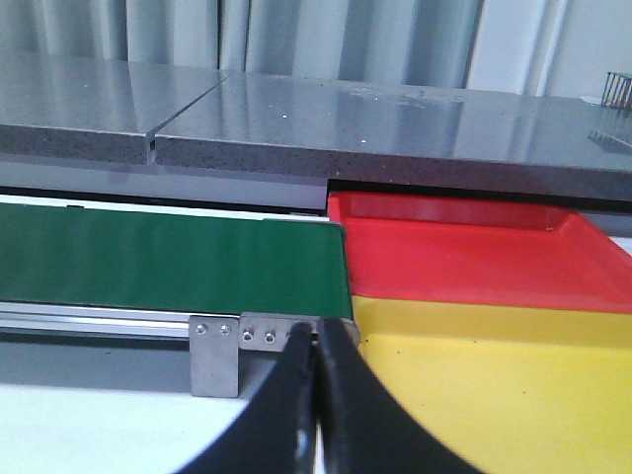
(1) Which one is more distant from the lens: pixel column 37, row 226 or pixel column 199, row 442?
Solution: Pixel column 37, row 226 is the more distant one.
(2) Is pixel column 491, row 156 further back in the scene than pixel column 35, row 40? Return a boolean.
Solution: false
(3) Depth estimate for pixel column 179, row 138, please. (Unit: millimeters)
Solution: Approximately 605 mm.
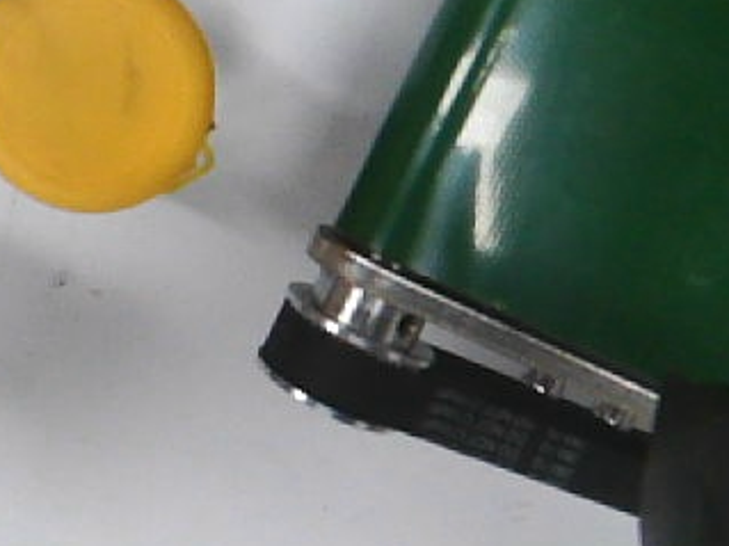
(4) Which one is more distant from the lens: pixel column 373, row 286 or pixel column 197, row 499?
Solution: Pixel column 197, row 499 is the more distant one.
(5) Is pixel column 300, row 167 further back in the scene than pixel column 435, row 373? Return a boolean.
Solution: true
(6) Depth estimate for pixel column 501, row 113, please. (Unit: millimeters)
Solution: Approximately 181 mm.
